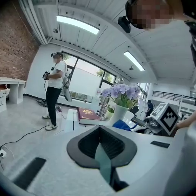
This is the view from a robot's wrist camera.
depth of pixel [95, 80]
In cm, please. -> 317.3 centimetres, roughly.
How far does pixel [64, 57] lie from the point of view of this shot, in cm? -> It's roughly 230.5 centimetres from the lens.
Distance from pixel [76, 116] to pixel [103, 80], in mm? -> They're about 3206 millimetres apart.
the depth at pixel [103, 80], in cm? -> It's 337.3 centimetres away.
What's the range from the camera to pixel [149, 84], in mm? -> Maybe 3965 millimetres.
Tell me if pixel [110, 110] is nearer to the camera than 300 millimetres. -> Nope
